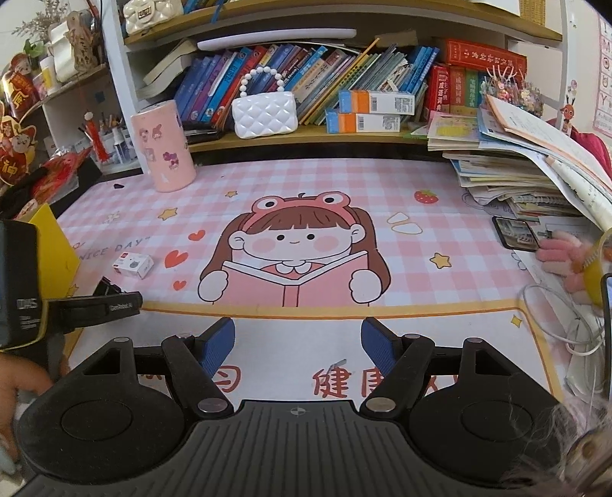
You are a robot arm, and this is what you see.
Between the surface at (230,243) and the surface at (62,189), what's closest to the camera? The surface at (230,243).
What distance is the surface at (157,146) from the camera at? Around 43.3 centimetres.
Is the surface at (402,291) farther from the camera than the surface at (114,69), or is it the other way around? The surface at (114,69).
